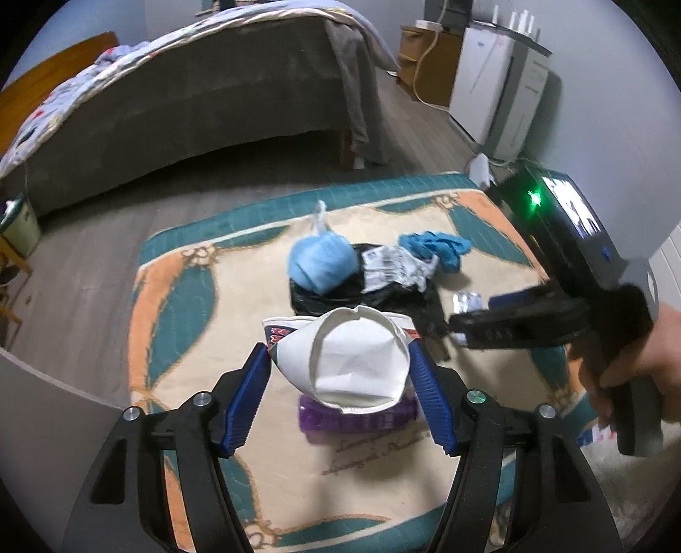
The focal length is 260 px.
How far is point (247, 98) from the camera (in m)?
0.529
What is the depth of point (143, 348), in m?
0.210
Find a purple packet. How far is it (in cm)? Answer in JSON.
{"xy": [358, 420], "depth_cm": 17.1}
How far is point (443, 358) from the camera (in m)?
0.224
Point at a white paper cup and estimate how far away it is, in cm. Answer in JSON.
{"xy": [353, 362], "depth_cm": 10.7}
